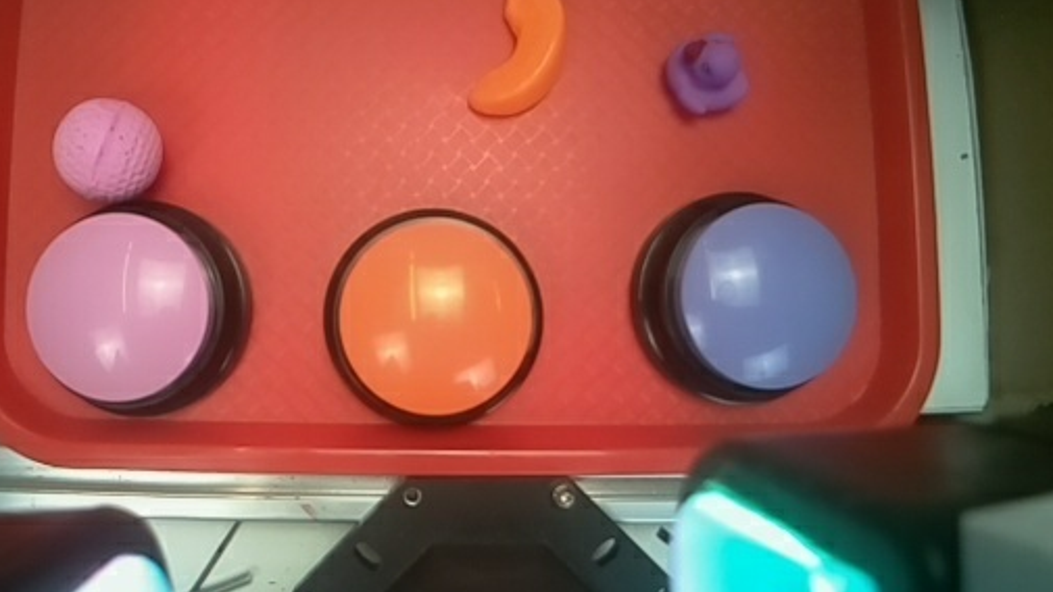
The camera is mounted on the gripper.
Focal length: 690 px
open gripper how much for the pink ball at (109, 146)? (in centimetres) Answer in JSON.
=> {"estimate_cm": 3.9}
What's the distance between the pink button at (124, 307) and the small purple duck at (707, 76)? (in centimetres) Answer in JSON.
=> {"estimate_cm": 24.2}
how far the pink ball at (109, 146) from the blue-purple button at (757, 299)
(in centimetres) Answer in JSON.
=> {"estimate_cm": 24.7}
